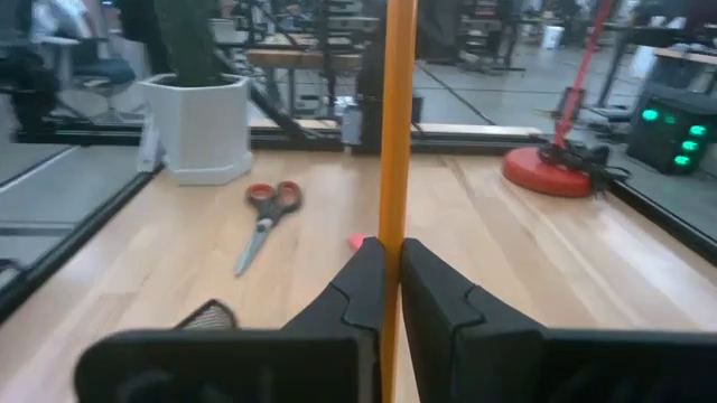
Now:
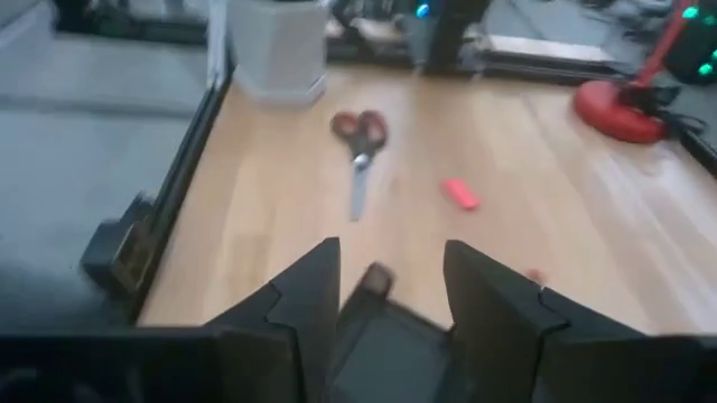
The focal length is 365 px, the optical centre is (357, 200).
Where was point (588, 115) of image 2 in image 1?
[515, 175]
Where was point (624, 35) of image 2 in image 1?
[597, 137]
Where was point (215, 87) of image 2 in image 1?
[146, 171]
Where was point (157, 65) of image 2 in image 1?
[101, 161]
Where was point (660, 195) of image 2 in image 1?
[593, 240]
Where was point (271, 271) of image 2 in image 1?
[122, 329]
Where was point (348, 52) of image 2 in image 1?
[279, 139]
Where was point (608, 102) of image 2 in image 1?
[535, 162]
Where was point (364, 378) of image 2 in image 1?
out of view
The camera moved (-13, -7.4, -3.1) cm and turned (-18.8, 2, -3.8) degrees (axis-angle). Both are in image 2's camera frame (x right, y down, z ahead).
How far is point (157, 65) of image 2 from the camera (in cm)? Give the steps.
In image 1: (101, 161)
Lens distortion: small
With the camera's turn undone = (101, 161) rotated by (18.8, -2, 3.8) degrees = (60, 7)
Shift in x = 60 - 157 = -97 px
Pixels from centre = 60 - 357 = -297 px
Depth = (focal length * move right - pixels from centre * move ahead) / shift = (365 * (-13) - (-297) * (-3.1)) / (-97) = (-4745 - 920.7) / (-97) = -5665.7 / (-97) = 58.4 cm
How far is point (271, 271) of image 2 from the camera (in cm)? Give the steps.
In image 1: (122, 329)
Lens distortion: small
With the camera's turn undone = (122, 329) rotated by (18.8, -2, 3.8) degrees = (112, 190)
Shift in x = 112 - 271 = -159 px
Pixels from centre = 112 - 357 = -245 px
Depth = (focal length * move right - pixels from centre * move ahead) / shift = (365 * (-13) - (-245) * (-3.1)) / (-159) = (-4745 - 759.5) / (-159) = -5504.5 / (-159) = 34.6 cm
